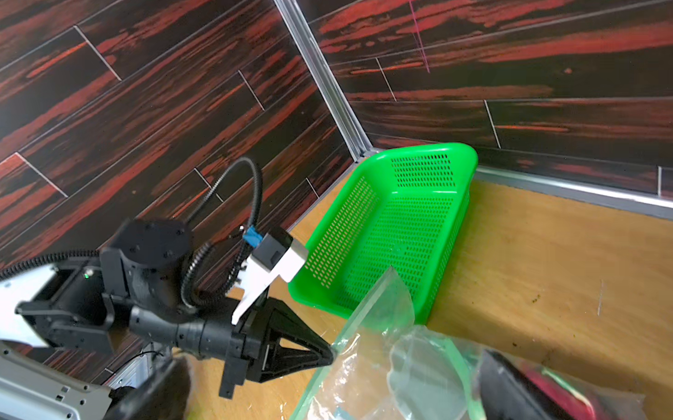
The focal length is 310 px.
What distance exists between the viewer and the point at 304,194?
95.4 centimetres

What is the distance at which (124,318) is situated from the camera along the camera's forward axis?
0.943 ft

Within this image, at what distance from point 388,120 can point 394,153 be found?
16.6 centimetres

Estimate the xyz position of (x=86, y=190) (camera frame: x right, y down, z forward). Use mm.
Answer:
(-546, -39, 650)

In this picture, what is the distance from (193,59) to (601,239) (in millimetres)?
839

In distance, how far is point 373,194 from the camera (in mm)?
728

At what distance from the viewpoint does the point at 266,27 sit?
0.772 m

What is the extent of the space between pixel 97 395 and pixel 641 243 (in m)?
0.800

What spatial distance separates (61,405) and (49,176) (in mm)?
421

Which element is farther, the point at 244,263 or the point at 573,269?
the point at 573,269

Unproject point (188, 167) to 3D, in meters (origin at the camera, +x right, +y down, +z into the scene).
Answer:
(-0.370, -0.100, 0.751)

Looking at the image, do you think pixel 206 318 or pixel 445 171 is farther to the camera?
pixel 445 171

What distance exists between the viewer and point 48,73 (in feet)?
1.869

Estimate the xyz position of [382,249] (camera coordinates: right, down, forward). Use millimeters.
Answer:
(94, 73, 637)

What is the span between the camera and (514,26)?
43.2 centimetres

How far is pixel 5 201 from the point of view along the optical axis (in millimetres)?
583

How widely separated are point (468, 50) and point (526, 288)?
1.177 feet

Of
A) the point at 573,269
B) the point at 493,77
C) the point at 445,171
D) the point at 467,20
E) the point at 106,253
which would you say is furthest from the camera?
the point at 445,171

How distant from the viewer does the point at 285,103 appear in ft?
2.791

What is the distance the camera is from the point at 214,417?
55.9 centimetres

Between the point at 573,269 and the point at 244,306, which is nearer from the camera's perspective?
the point at 244,306

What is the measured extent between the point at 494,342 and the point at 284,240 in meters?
0.325

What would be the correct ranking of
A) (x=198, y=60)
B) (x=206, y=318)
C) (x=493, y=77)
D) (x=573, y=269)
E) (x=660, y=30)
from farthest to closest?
1. (x=198, y=60)
2. (x=493, y=77)
3. (x=573, y=269)
4. (x=660, y=30)
5. (x=206, y=318)
